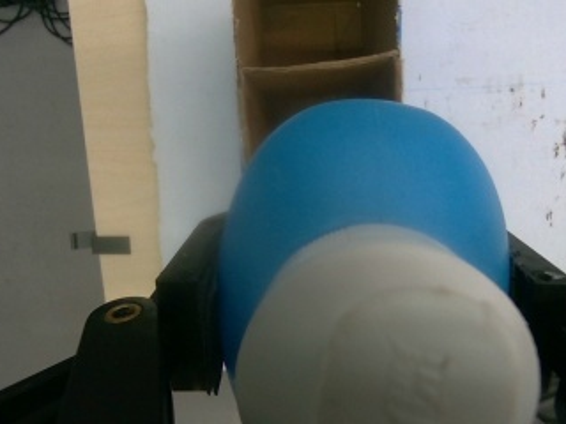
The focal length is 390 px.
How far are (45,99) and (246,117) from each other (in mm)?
1077

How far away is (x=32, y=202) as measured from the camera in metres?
1.122

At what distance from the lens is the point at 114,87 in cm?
42.1

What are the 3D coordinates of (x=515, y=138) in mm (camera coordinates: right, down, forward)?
(239, -75, 378)

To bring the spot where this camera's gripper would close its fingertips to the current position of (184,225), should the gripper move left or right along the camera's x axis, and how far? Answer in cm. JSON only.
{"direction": "left", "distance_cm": 12.3}

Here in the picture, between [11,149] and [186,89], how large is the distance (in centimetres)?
96.0

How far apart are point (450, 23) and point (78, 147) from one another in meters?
1.022

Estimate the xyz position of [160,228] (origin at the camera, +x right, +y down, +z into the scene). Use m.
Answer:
(-0.135, 0.019, 0.434)

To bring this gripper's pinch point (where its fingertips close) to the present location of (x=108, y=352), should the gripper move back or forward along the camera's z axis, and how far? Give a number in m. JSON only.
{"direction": "back", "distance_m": 0.051}

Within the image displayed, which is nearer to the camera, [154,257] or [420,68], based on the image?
[420,68]

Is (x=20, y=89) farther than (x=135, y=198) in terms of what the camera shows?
Yes

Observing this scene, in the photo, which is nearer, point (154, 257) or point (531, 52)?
point (531, 52)

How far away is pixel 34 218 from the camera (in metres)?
1.128

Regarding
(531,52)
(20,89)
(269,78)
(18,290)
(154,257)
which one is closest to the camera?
(269,78)

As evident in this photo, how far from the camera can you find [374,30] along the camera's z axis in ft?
0.993

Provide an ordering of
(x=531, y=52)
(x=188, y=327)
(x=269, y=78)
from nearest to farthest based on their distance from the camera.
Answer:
(x=188, y=327), (x=269, y=78), (x=531, y=52)

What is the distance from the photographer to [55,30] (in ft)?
3.443

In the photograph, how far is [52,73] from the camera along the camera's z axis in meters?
1.073

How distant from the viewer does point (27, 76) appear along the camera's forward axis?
1.080 meters

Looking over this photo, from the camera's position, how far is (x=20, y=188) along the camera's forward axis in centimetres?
112.0

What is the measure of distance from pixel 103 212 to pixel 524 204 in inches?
18.08

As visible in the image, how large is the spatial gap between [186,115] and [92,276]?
0.897 meters

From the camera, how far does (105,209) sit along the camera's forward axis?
0.444 metres

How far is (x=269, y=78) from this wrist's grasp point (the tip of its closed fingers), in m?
0.169

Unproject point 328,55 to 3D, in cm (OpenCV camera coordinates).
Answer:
(4.6, -15.7, 38.2)

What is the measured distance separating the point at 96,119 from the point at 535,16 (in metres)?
0.466

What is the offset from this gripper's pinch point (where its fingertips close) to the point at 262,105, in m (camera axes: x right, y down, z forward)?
(-0.032, -0.091, 0.189)
